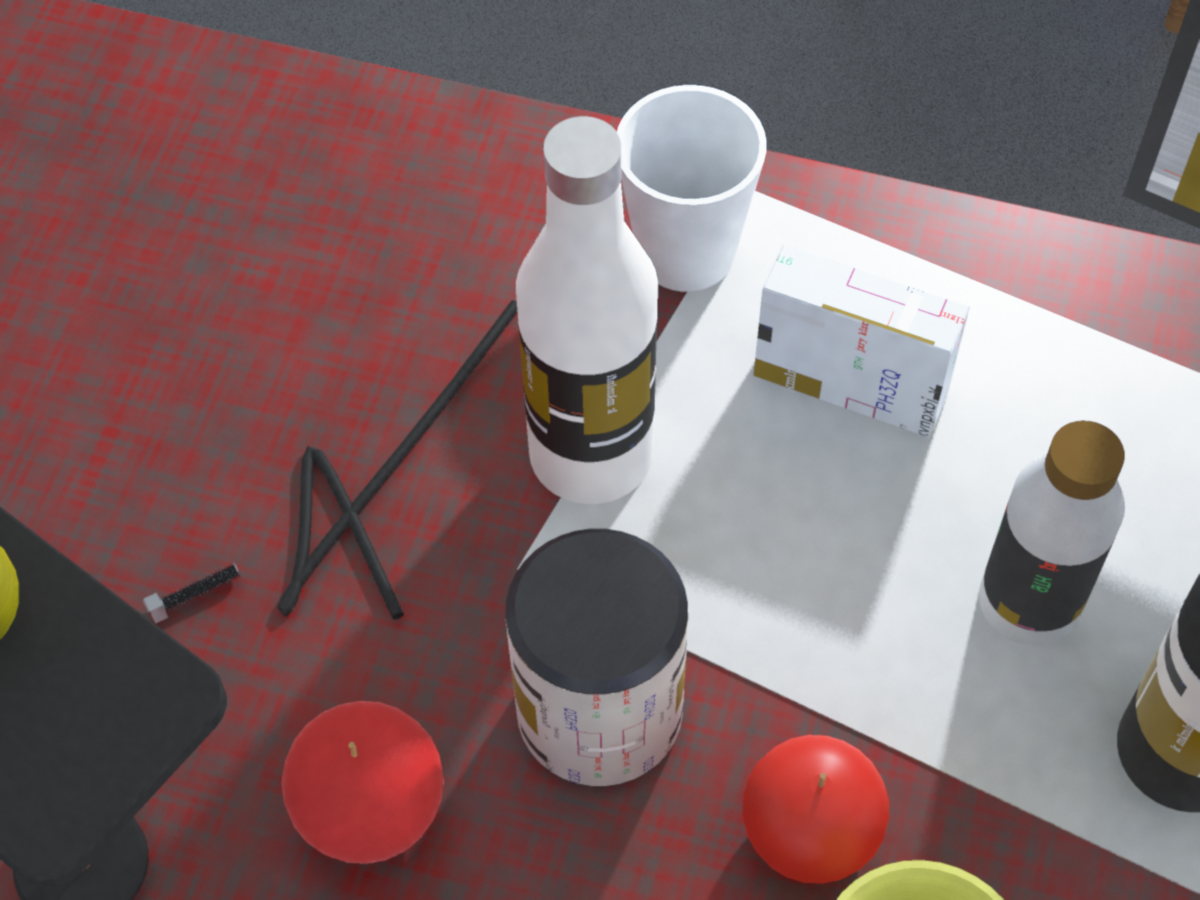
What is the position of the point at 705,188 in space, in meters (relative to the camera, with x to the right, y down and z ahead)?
(0.053, -0.132, 1.034)

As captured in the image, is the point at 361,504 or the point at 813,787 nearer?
the point at 813,787

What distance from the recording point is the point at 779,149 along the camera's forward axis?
226.5cm

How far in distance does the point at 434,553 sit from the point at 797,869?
0.762 feet

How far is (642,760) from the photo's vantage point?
882mm

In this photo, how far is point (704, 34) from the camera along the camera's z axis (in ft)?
7.71

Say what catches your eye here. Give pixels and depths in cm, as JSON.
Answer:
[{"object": "can", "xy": [598, 655], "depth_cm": 81.1}, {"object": "box", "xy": [858, 339], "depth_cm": 94.1}]

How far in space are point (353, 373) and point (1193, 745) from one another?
43.4 cm

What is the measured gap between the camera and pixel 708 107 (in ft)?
3.25

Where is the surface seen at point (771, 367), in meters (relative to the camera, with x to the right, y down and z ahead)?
(0.083, -0.040, 0.991)

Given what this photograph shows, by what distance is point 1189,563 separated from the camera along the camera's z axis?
3.117 ft

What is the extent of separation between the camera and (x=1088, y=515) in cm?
83.8

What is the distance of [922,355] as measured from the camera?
36.63 inches

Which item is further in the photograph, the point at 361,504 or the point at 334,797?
the point at 361,504

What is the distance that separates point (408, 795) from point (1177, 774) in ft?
1.06

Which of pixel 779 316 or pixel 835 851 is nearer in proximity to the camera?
pixel 835 851

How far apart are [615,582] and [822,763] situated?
0.380 ft

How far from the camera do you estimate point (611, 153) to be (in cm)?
78.3
